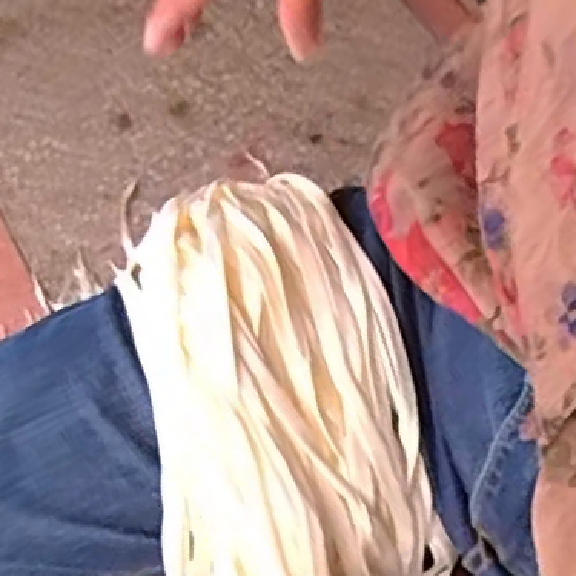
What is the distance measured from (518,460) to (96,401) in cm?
18.2

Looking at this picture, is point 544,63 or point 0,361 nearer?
point 544,63

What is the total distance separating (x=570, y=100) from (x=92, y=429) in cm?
24.8

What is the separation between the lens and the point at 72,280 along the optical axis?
3.205 ft

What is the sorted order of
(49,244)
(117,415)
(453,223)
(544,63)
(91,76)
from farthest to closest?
(91,76), (49,244), (117,415), (453,223), (544,63)

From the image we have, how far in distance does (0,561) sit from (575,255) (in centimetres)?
28.4

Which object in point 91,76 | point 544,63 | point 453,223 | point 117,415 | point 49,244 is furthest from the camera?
point 91,76

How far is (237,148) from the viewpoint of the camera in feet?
3.52

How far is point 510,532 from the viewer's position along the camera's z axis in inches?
13.78

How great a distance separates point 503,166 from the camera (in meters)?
0.32

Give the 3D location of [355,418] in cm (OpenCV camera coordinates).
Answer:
(2.8, 5.5, 40.9)

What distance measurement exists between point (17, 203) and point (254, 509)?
2.345 feet

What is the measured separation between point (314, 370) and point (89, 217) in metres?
0.66

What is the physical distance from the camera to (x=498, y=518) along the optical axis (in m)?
0.35

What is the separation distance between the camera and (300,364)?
15.92 inches

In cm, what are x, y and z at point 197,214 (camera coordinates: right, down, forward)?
(-4.1, -3.3, 44.1)

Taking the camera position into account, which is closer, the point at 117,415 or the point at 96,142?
the point at 117,415

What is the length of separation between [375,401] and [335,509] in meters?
0.05

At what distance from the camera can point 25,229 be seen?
1.01m

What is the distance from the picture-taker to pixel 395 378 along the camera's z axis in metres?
0.42

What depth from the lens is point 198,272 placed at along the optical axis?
1.338ft

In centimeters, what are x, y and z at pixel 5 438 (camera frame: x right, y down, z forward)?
(-12.0, 6.4, 40.4)

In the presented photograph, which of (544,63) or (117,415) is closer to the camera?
(544,63)
